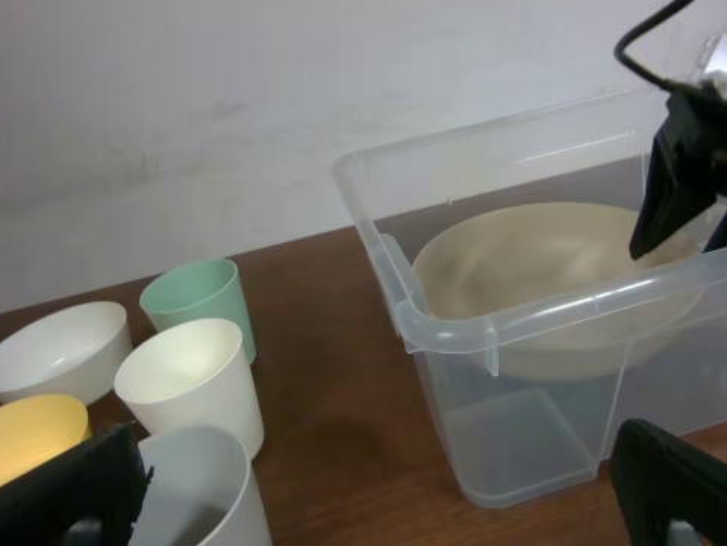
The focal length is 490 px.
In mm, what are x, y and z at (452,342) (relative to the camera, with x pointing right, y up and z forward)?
(34, -26, 184)

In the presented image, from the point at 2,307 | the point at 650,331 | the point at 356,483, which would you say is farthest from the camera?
the point at 2,307

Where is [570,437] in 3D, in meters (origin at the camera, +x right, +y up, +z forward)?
(0.106, -0.084, 0.245)

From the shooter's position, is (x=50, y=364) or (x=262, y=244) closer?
(x=50, y=364)

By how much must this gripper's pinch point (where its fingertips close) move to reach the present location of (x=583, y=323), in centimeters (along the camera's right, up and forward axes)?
(8.9, 1.3, 10.5)

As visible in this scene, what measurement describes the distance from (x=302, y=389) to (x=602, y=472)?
21.3 centimetres

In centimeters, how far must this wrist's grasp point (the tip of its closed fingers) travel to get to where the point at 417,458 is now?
22.4

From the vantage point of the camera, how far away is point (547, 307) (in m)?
0.186

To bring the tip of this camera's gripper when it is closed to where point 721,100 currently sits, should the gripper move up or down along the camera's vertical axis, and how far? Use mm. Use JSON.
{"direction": "up", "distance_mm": 125}

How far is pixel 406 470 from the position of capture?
296 millimetres

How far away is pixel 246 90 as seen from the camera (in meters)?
0.541

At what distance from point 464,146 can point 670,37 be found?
39.4cm

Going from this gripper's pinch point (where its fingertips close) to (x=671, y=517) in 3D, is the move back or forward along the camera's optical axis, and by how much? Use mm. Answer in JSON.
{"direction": "back", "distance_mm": 18}

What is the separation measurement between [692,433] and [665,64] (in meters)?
0.529

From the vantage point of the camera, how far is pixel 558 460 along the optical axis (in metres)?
0.253

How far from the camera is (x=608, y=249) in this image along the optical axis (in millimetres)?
390

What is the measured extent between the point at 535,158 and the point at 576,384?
0.268 meters

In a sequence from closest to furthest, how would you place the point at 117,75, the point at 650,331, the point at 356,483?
the point at 650,331, the point at 356,483, the point at 117,75

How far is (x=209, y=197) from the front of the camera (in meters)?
0.583

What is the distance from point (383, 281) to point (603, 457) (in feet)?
0.541

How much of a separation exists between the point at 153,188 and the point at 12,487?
0.546 meters

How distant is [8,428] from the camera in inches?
13.67

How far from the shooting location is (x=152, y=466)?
0.774 feet

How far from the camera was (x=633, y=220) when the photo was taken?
0.376 m

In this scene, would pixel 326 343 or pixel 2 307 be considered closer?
pixel 326 343

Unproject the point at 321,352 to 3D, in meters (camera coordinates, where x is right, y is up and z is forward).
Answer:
(-0.034, -0.066, 0.414)

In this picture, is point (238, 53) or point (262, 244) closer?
point (238, 53)
